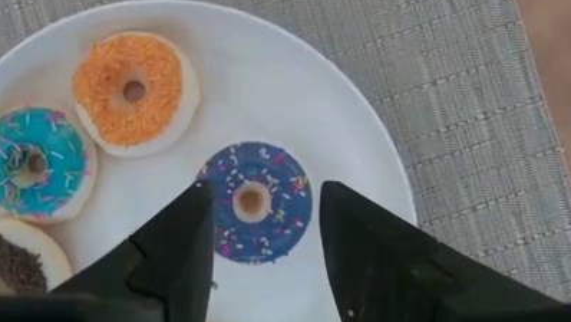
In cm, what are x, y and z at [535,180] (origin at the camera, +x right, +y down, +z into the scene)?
(10.3, 0.8, 20.9)

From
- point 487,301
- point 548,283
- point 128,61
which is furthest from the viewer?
point 548,283

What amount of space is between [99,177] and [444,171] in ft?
0.469

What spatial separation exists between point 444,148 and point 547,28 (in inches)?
2.59

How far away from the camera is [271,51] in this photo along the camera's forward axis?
17.8cm

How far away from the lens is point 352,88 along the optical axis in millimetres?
174

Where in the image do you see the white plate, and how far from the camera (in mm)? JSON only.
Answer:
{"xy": [342, 121], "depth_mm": 180}

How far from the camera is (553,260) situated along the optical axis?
0.211m

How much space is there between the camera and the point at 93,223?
18.8 centimetres

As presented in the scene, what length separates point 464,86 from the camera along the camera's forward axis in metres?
0.203

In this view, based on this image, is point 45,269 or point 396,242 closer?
point 396,242

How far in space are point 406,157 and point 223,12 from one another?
96 millimetres

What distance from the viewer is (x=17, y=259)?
0.547ft

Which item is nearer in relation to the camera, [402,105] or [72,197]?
[72,197]

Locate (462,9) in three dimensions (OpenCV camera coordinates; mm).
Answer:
(73, -63, 201)

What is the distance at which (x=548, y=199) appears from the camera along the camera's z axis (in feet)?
0.688

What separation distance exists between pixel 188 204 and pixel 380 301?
0.039 metres

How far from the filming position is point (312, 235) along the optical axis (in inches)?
7.37
